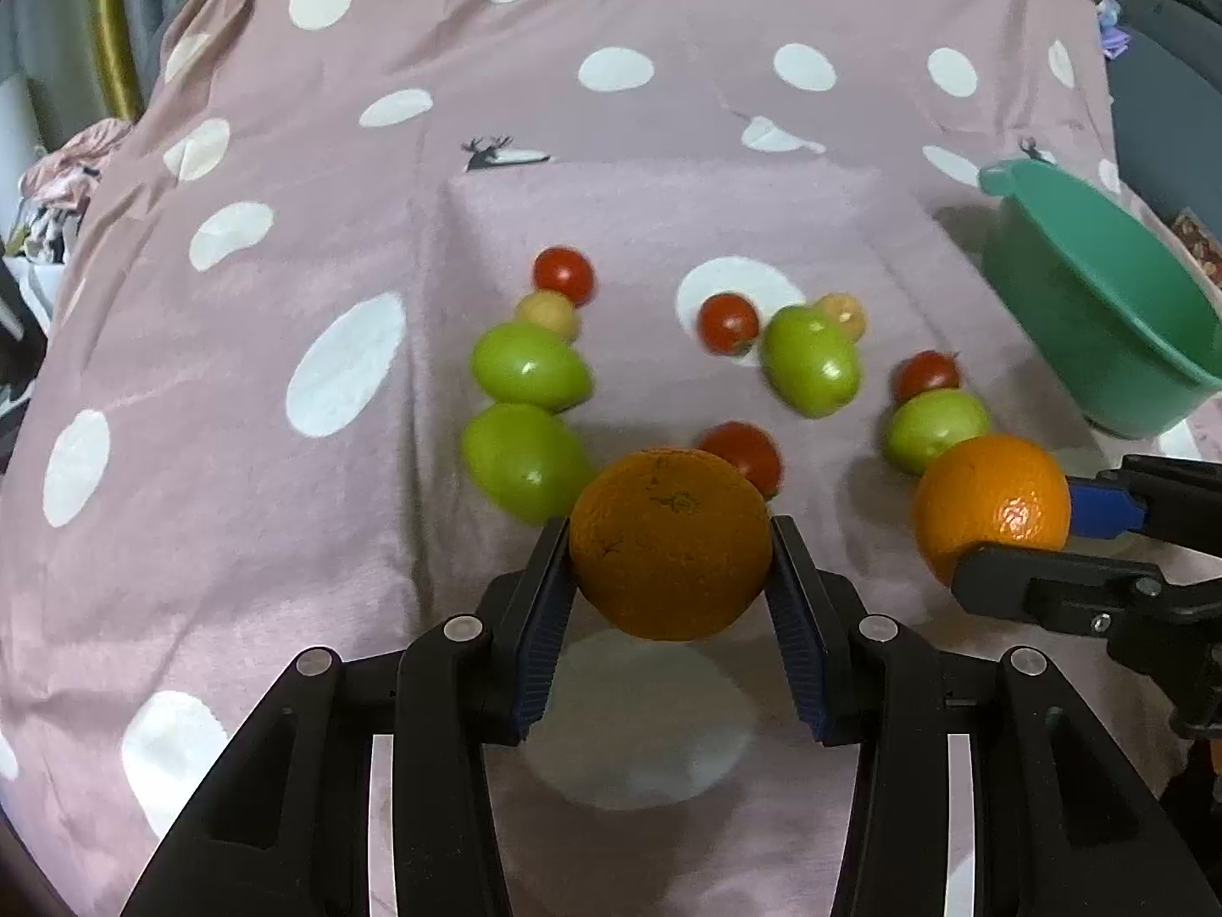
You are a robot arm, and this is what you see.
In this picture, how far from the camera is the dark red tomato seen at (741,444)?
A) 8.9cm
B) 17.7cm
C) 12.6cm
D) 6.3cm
B
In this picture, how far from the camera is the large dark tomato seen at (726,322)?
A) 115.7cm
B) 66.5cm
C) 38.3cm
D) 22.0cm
D
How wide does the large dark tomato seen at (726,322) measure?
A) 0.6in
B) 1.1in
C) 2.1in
B
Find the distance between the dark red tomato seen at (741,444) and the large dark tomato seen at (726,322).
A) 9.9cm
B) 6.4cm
B
